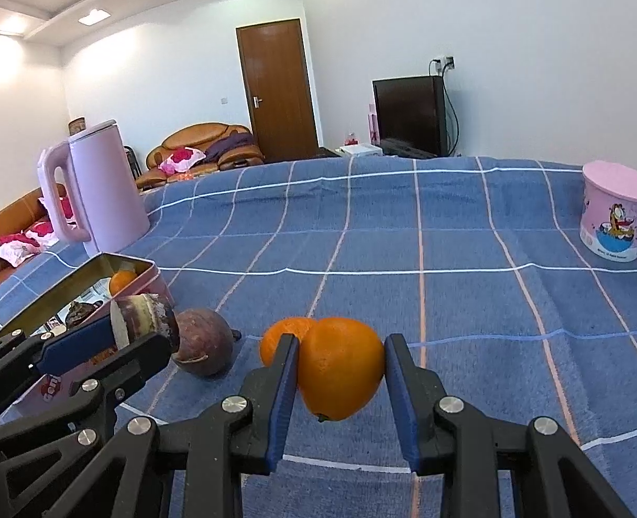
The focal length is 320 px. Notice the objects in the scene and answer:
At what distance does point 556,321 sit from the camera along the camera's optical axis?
183 mm

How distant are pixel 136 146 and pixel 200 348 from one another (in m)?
4.515

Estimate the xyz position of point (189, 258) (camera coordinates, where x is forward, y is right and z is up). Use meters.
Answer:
(0.389, -0.165, 0.000)

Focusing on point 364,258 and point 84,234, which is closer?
point 364,258

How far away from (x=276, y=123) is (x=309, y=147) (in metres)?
0.586

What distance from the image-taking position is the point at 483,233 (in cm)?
32.7

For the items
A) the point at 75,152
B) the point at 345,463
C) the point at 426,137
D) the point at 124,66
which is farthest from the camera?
the point at 124,66

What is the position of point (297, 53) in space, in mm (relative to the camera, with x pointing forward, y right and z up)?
(3754, -324, 2796)

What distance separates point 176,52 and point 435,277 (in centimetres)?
455.9

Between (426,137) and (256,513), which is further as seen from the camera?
(426,137)

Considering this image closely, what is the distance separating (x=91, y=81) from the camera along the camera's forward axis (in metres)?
3.097

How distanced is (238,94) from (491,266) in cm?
433.9

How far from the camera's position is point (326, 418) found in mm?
110

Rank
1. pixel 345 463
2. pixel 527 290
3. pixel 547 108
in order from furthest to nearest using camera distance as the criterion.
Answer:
pixel 547 108, pixel 527 290, pixel 345 463

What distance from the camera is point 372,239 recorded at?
35.3 centimetres

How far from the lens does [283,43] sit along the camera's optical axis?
143.66 inches

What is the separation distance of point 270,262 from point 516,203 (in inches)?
11.91

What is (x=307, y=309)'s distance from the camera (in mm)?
265

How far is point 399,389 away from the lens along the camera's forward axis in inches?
3.42

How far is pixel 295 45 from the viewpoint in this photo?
369.8 cm

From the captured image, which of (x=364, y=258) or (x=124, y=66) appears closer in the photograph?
(x=364, y=258)

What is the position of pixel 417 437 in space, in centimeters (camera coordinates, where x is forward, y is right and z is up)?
(6.7, 2.3, -4.3)
